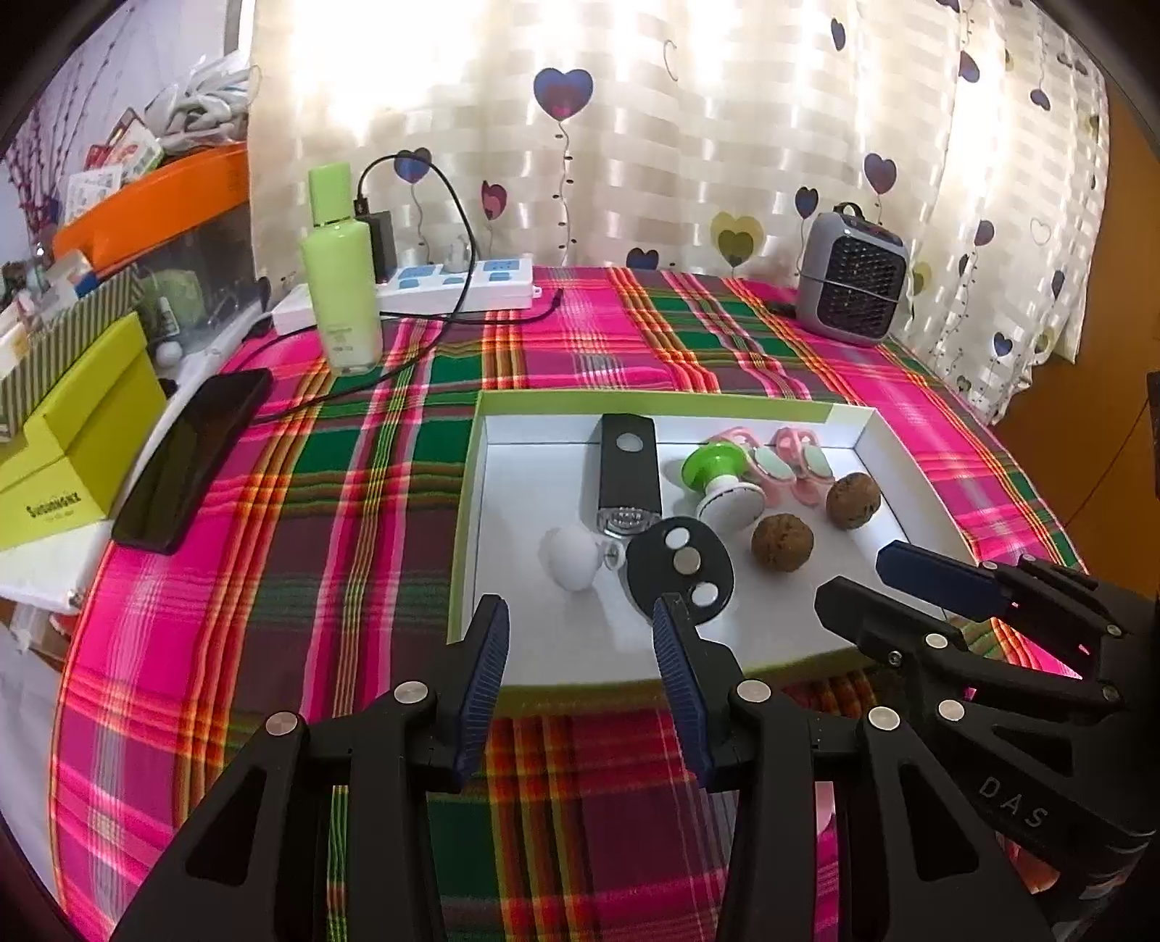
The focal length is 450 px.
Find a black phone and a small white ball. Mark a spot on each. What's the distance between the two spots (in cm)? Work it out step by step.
Black phone: pixel (223, 406), depth ≈ 23.6 cm
Small white ball: pixel (573, 551), depth ≈ 17.4 cm
Offset across the image ≈ 26.1 cm
Depth offset = 23.6 − 17.4 = 6.2 cm
Straight-line distance = √(offset across the image² + depth offset²) = √(26.1² + 6.2²) = 26.8 cm
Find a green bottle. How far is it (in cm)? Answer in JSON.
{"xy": [336, 250], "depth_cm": 21.9}
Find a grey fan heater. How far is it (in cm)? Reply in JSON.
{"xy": [855, 263], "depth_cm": 32.3}
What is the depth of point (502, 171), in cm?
39.3
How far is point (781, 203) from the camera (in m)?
0.436
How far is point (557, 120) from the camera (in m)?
0.345
